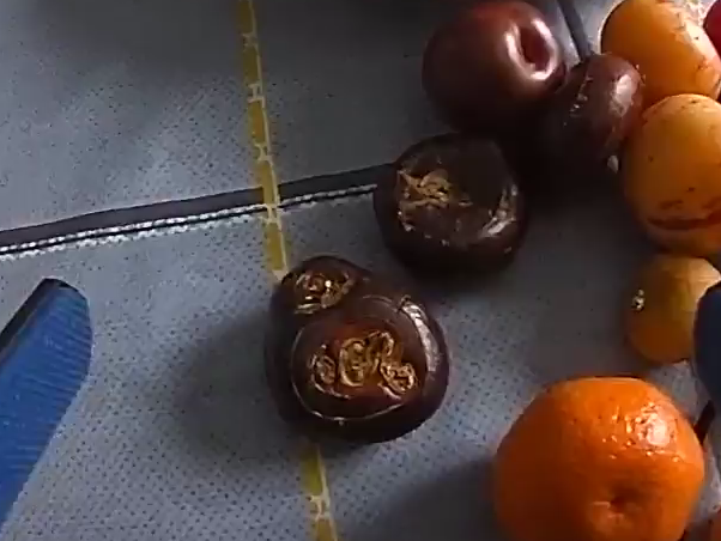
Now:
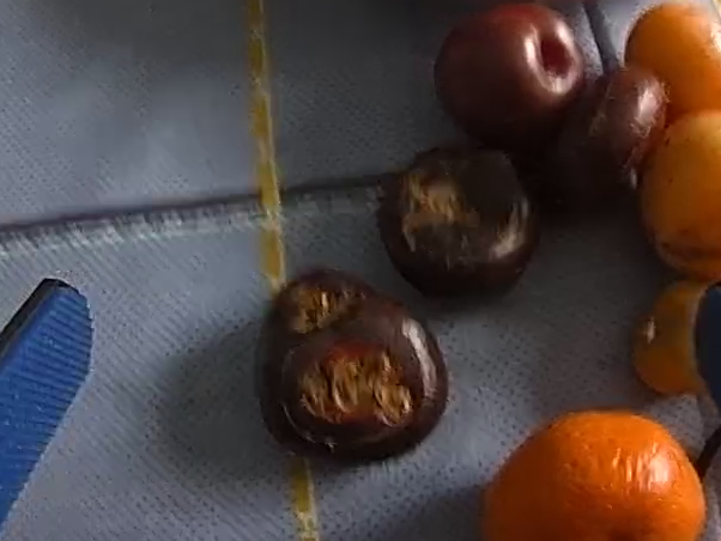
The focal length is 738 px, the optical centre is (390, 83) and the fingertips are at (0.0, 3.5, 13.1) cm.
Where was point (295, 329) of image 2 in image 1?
[301, 312]
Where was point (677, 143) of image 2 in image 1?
[654, 122]
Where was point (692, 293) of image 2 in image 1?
[679, 265]
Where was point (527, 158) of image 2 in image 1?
[514, 144]
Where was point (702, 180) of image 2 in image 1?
[681, 156]
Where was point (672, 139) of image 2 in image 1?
[650, 119]
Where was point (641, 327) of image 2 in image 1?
[631, 297]
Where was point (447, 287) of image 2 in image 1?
[444, 268]
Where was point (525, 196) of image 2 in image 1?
[513, 181]
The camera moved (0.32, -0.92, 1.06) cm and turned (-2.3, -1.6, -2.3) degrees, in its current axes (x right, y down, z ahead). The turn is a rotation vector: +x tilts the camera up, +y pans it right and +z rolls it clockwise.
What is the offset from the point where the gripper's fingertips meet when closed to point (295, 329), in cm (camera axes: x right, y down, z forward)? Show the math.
Match in image 1: (301, 312)
Lens distortion: small
Corrected for the turn = (301, 312) rotated by (2.3, 1.6, 2.3) degrees = (314, 276)
Disparity in y = 276 − 329 = -53 px
Pixels from centre = 276 − 83 = 193 px
Depth = (focal length × move down − pixels from centre × move ahead) ÷ disparity = (738 × (-0.92) − 193 × 1.06) ÷ (-53) = (-678.96 − 204.58) ÷ (-53) = -883.54 ÷ (-53) = 16.7 cm
Right of the camera ≈ -2.2 cm
Down from the camera ≈ 5.8 cm
From the fingertips = (right, down, depth) − fingertips = (-2.2, 5.8, 16.7) − (0.0, 3.5, 13.1) = (-2.2, 2.3, 3.6) cm
Is that point where the fingertips would close? no
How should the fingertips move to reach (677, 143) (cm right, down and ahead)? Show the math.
Match in image 1: (654, 122)
Lens distortion: noticeable, but triangulation still works here
Corrected for the turn = (654, 122) rotated by (2.3, 1.6, 2.3) degrees = (676, 104)
Disparity in y = 104 − 143 = -39 px
Pixels from centre = 104 − 83 = 21 px
Depth = (focal length × move down − pixels from centre × move ahead) ÷ disparity = (738 × (-0.92) − 21 × 1.06) ÷ (-39) = (-678.96 − 22.26) ÷ (-39) = -701.22 ÷ (-39) = 18.0 cm
Right of the camera ≈ 7.4 cm
Down from the camera ≈ 1.5 cm
From the fingertips = (right, down, depth) − fingertips = (7.4, 1.5, 18.0) − (0.0, 3.5, 13.1) = (7.4, -2.0, 4.9) cm
Is that point where the fingertips would close? no
